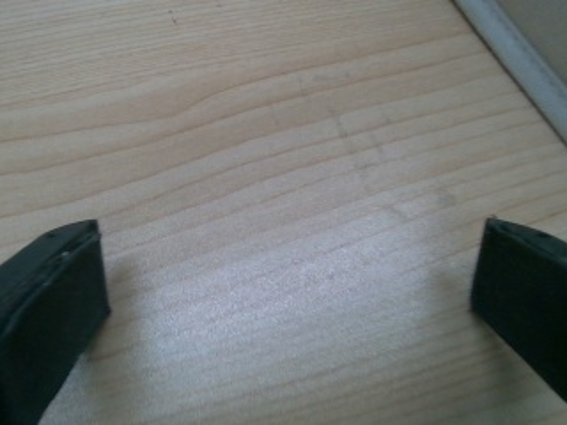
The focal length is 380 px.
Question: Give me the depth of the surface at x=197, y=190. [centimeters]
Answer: 11.1 centimeters

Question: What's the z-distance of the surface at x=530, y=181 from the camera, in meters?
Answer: 0.124 meters

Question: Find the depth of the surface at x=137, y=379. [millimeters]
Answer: 88 millimeters

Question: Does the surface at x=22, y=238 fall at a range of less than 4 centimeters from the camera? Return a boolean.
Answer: False

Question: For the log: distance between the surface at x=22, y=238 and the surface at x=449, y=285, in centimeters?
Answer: 11.7 centimeters

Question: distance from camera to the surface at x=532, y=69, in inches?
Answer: 5.3 inches

